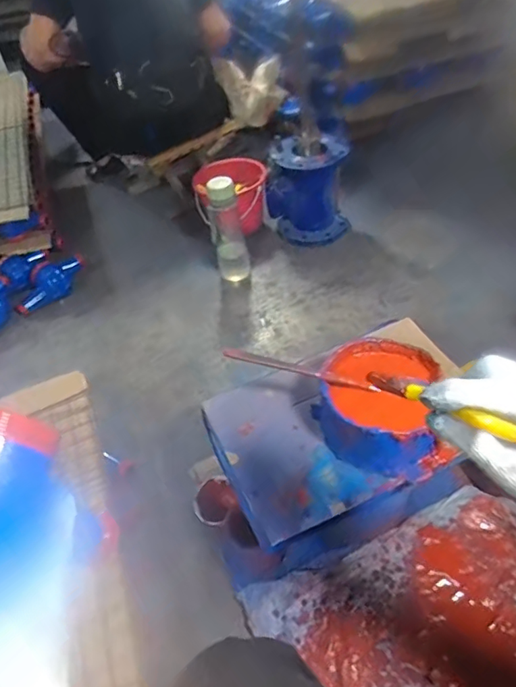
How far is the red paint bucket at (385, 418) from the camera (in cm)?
72.0
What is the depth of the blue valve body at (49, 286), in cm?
144.8
